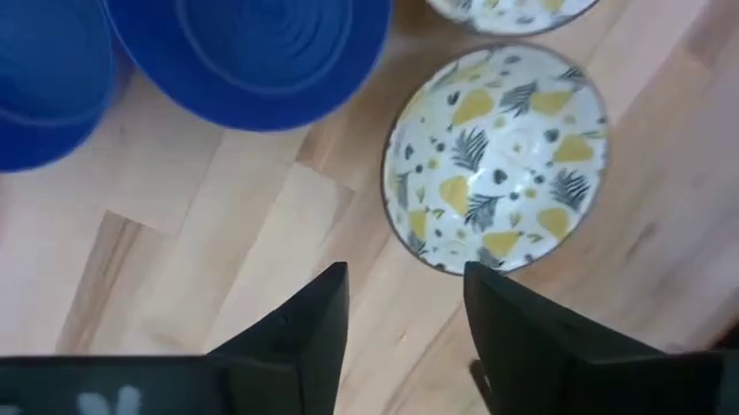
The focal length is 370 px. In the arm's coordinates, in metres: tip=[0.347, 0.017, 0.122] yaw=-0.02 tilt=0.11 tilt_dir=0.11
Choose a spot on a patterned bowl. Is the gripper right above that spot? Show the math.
Patterned bowl: at (497, 156)
Where the gripper would land: (366, 169)
Gap right in the picture ≈ 0.081 m
Gap up in the picture ≈ 0.008 m
Picture right, in the arm's axes = (cos(yaw), sin(yaw)) = (cos(-0.02), sin(-0.02)) = (1.000, -0.020)
Picture up, in the arm's axes = (-sin(yaw), cos(yaw)) = (0.020, 1.000)
Move = gap right × picture right + gap up × picture up = 0.081 × (1.000, -0.020) + 0.008 × (0.020, 1.000) = (0.081, 0.006) m
Target = tip + move = (0.347, 0.017) + (0.081, 0.006) = (0.428, 0.023) m
Distance to move = √(0.081² + 0.006²) = 0.081 m
Lined up (within 0.02 m)? 0.081 ≥ 0.02, so no
